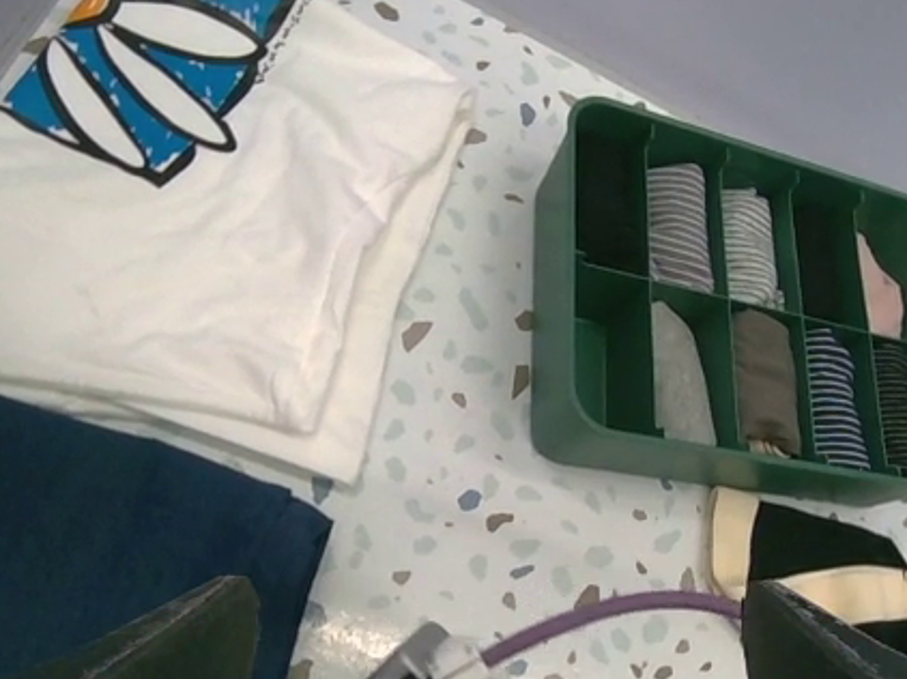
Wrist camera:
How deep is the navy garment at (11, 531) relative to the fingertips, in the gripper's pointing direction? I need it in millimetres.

152 millimetres.

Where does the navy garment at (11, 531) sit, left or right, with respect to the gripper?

Left.

